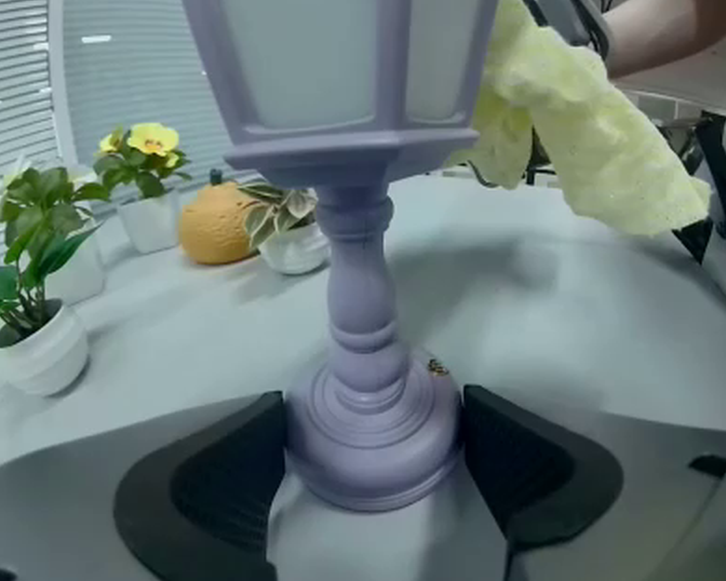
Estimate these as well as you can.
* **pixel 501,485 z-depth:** 2.7 in.
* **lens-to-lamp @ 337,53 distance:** 1.1 in.
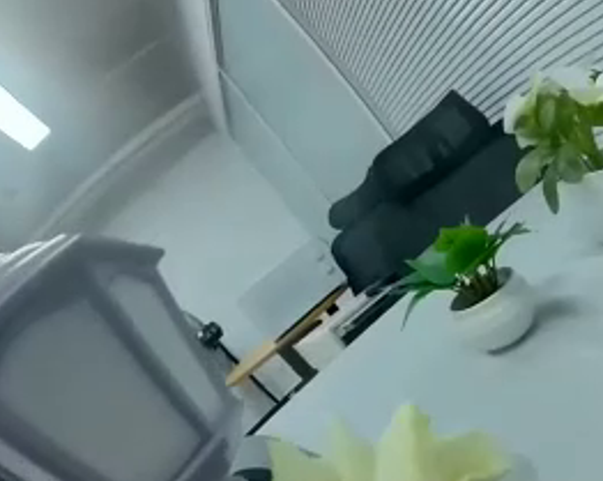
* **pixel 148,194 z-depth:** 138.9 in.
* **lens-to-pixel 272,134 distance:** 101.4 in.
